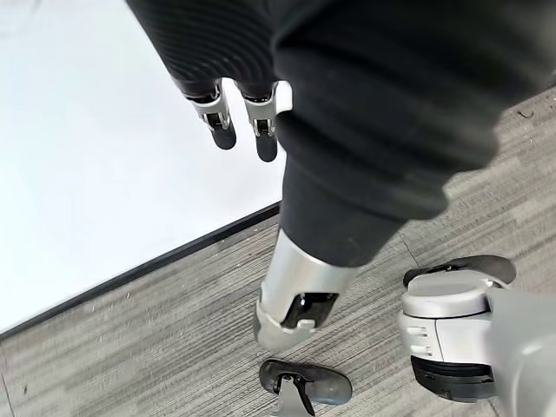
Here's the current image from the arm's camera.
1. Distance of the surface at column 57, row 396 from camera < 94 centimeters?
yes
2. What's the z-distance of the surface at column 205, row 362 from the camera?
Maybe 0.568 meters.
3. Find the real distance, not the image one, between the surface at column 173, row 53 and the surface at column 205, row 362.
About 0.608 meters apart.
